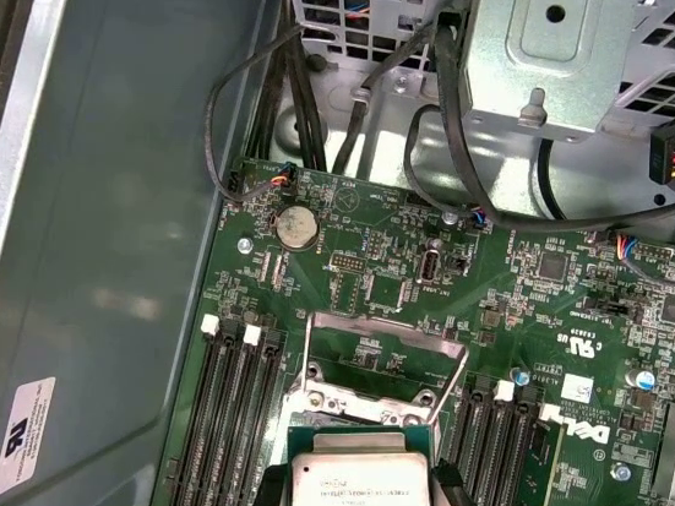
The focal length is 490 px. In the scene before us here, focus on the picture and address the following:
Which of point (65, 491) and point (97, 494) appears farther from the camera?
point (97, 494)

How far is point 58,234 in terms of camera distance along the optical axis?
0.411ft

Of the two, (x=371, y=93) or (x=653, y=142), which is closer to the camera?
(x=653, y=142)

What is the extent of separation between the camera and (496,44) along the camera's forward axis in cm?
16.0

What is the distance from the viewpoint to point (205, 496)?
0.741 feet

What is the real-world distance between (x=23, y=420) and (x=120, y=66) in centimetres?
10.3

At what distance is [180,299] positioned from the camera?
22.2 centimetres

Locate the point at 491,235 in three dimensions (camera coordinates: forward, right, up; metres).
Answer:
(0.236, 0.074, 0.008)

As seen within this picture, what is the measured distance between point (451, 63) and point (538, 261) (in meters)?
0.11

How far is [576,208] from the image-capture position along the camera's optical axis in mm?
248

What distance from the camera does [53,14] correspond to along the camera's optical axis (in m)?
0.10

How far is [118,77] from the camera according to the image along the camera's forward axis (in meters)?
0.14

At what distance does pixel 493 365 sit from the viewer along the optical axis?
0.751 ft

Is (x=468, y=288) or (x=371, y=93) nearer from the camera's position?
(x=468, y=288)

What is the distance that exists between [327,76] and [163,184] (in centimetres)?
12.4

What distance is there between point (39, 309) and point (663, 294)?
0.25 m

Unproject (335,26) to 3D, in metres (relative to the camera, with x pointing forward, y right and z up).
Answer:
(0.228, -0.001, 0.104)

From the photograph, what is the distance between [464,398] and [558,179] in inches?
4.71

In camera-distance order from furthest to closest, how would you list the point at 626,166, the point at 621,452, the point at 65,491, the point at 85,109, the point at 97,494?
the point at 626,166 → the point at 621,452 → the point at 97,494 → the point at 65,491 → the point at 85,109

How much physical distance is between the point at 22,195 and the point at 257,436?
0.553 ft

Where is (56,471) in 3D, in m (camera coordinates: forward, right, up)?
(0.145, -0.089, -0.069)

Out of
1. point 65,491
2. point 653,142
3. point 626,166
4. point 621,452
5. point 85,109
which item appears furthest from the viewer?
point 626,166

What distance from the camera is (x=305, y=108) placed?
0.26 m
